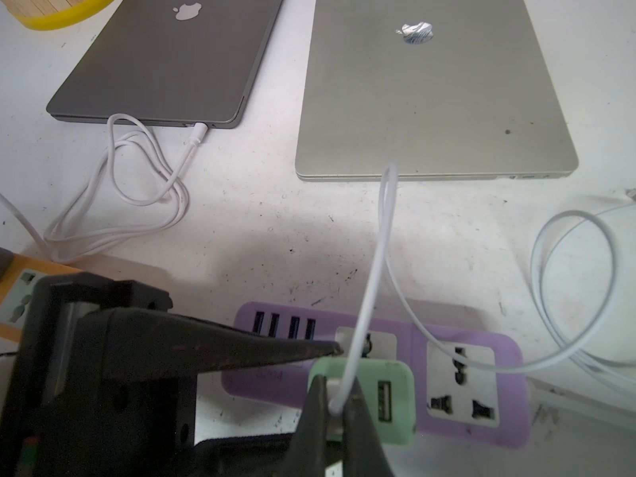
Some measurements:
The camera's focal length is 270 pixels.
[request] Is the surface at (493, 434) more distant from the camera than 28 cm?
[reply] No.
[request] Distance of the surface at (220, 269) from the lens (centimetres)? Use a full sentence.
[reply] Seen from the camera, the surface at (220, 269) lies at a depth of 20.9 cm.
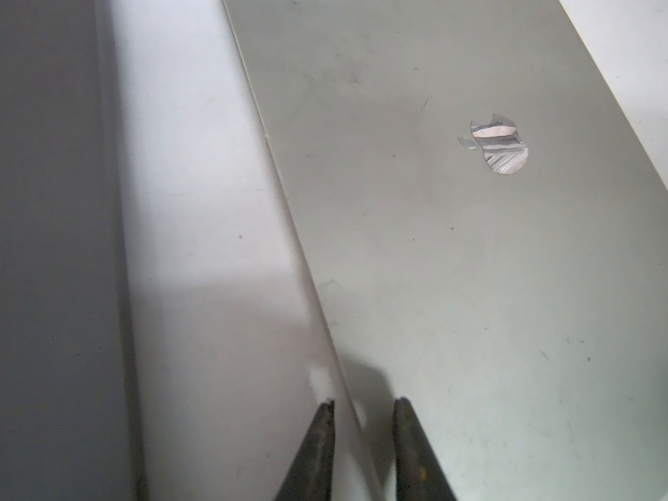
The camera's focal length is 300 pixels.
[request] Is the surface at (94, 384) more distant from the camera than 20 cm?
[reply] No.
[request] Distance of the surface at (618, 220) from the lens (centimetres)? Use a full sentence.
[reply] Seen from the camera, the surface at (618, 220) lies at a depth of 13.6 cm.
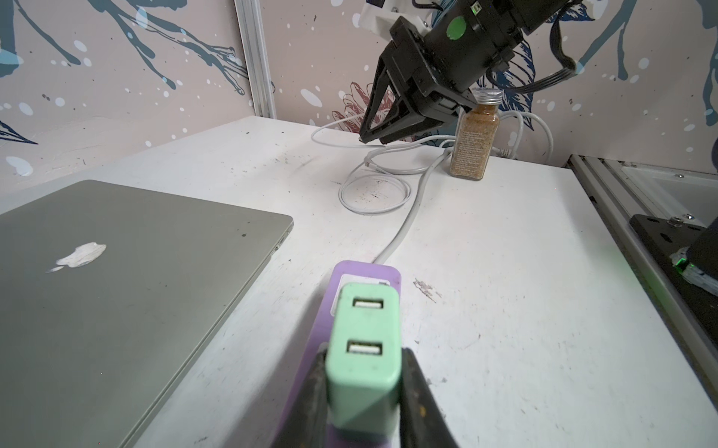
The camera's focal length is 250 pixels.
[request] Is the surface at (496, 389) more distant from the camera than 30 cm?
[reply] No.
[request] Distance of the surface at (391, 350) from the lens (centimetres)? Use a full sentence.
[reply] Seen from the camera, the surface at (391, 350) lies at a depth of 8.6 cm.
